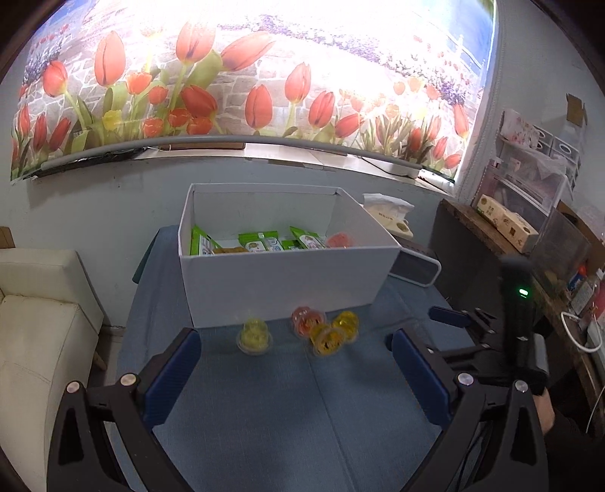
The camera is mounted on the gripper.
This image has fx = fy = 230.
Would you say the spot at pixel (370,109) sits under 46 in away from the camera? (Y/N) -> Y
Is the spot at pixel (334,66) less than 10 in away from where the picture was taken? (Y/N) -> N
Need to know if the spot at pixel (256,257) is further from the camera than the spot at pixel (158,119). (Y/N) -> N
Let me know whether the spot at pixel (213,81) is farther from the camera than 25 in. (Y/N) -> N
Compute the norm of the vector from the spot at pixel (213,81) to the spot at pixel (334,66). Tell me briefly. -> About 10.3 in, straight-line.
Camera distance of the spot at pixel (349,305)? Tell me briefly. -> The camera is 14.1 in from the spot at pixel (349,305).
